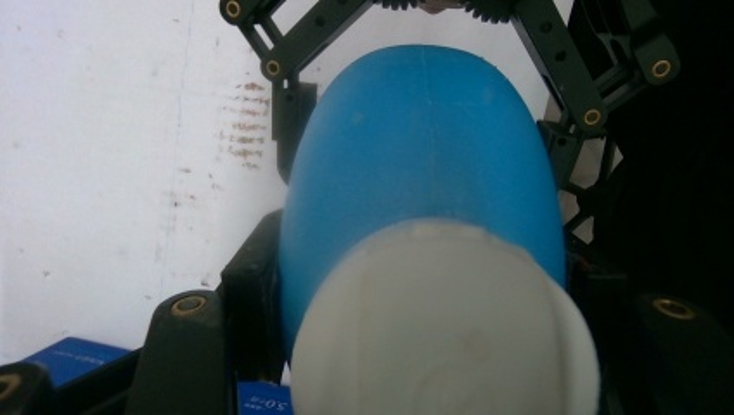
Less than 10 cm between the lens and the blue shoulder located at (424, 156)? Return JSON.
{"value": true}
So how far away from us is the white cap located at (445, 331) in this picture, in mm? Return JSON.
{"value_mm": 53}
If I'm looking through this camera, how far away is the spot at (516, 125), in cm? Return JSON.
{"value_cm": 7.7}
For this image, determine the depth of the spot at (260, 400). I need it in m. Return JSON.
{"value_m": 0.324}
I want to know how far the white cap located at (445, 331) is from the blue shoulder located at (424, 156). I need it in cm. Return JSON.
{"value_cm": 3.2}
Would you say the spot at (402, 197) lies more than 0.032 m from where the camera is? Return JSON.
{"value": true}
